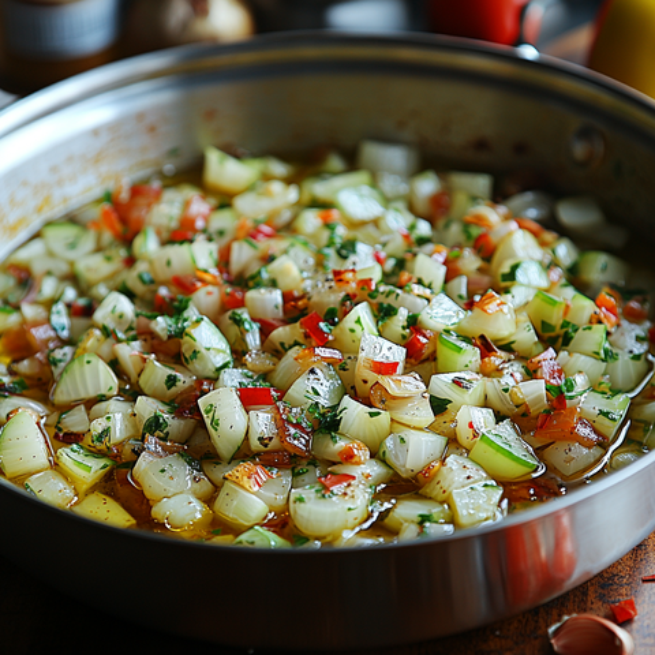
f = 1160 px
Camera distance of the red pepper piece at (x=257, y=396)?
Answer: 0.437 m
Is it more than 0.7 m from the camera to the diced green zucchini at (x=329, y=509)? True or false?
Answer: false
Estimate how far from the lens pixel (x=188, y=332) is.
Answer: 0.460 m
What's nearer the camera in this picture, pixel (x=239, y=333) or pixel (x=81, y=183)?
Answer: pixel (x=239, y=333)
